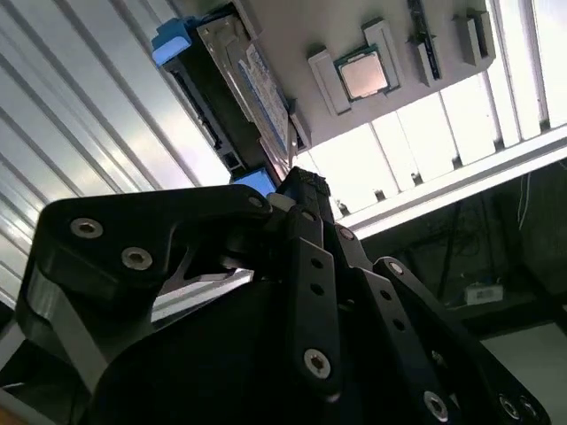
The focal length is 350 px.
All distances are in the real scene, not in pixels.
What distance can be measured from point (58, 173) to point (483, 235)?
1.44 m

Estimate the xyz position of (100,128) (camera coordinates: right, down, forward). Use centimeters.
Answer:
(-17.4, -7.9, 33.6)

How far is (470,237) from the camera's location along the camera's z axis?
4.497 ft

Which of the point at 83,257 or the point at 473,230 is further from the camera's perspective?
the point at 473,230

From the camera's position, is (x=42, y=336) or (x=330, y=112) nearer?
(x=42, y=336)

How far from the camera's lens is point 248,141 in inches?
6.77

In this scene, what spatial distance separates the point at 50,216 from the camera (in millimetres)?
71

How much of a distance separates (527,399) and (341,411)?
0.05 meters

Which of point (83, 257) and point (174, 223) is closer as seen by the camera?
point (83, 257)

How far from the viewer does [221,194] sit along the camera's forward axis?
107mm

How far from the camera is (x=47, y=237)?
0.223 ft

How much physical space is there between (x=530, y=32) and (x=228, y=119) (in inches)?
10.74

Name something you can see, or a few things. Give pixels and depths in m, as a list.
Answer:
- small square CPU chip [363,76]: 0.285 m
- disk [252,89]: 0.190 m

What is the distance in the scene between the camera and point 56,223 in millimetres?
70

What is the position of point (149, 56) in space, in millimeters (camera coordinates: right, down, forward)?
(-114, -133, 299)

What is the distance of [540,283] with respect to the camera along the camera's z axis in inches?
57.03

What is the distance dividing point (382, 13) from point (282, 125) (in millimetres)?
126

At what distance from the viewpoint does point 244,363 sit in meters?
0.07
